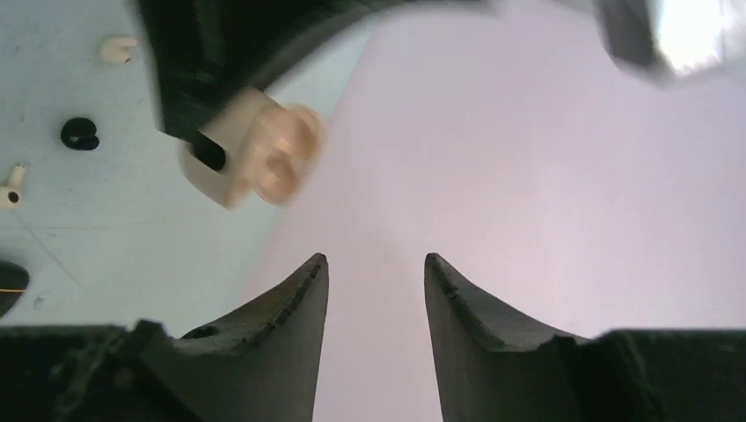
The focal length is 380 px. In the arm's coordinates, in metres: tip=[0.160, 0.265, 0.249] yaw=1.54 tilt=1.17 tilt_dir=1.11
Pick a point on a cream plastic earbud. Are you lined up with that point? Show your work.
Cream plastic earbud: pixel (11, 189)
Going straight down, the gripper lands at: (233, 192)
Offset right in the picture: about -0.048 m
Offset up in the picture: about -0.084 m
Picture right, in the arm's axes = (cos(yaw), sin(yaw)) = (cos(1.54), sin(1.54)) = (0.031, 1.000)
Picture up, in the arm's axes = (-sin(yaw), cos(yaw)) = (-1.000, 0.031)
Move = offset right * picture right + offset up * picture up = -0.048 * (0.031, 1.000) + (-0.084) * (-1.000, 0.031) = (0.083, -0.051) m
New position = tip + move = (0.160, 0.265) + (0.083, -0.051) = (0.243, 0.214) m
Distance to move = sqrt(0.083^2 + (-0.051)^2) = 0.097 m
Lined up (within 0.02 m)? 0.097 >= 0.02, so no
